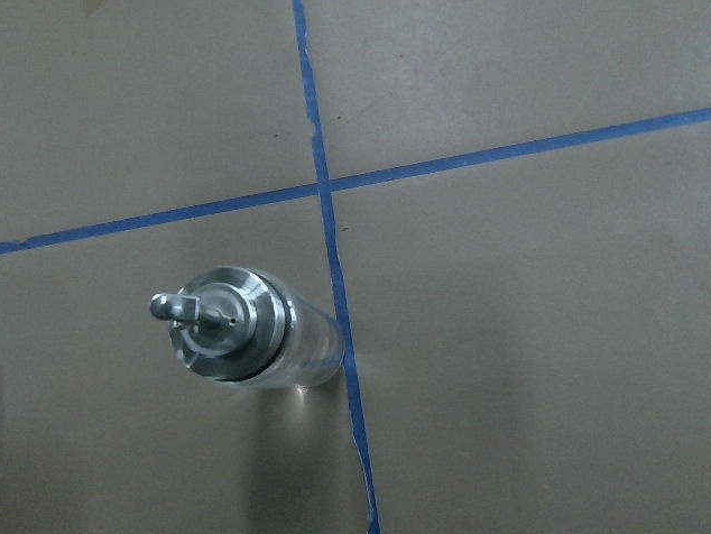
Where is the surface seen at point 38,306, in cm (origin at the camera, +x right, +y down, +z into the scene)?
(-26.6, 3.3, 43.4)

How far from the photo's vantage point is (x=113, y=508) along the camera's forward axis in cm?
40.1

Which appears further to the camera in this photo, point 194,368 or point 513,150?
point 513,150

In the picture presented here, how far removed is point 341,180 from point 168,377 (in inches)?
8.31

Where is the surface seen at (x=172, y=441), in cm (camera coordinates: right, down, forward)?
(-14.3, 13.7, 40.5)

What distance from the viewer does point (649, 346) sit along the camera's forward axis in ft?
1.25

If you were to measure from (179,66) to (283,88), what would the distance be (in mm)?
97

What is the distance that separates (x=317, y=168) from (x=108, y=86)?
0.679ft

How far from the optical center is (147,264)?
16.92 inches

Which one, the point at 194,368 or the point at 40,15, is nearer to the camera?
the point at 194,368

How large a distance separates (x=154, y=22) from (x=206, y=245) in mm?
214

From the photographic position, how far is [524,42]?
1.403ft

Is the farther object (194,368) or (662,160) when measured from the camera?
(662,160)

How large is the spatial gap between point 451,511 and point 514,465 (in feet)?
0.19

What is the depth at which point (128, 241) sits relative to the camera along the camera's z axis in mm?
435

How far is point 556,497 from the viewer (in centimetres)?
37.1

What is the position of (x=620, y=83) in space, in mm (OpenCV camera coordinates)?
(213, -148, 414)

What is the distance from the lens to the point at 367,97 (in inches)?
17.09

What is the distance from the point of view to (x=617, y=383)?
380 mm

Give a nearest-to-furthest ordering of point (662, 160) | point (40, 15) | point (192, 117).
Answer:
point (662, 160) < point (192, 117) < point (40, 15)

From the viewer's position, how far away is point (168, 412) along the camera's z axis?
40.9 cm

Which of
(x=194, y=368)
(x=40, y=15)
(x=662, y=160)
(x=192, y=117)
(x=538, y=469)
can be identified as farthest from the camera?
(x=40, y=15)

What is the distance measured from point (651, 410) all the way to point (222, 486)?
32.3 cm
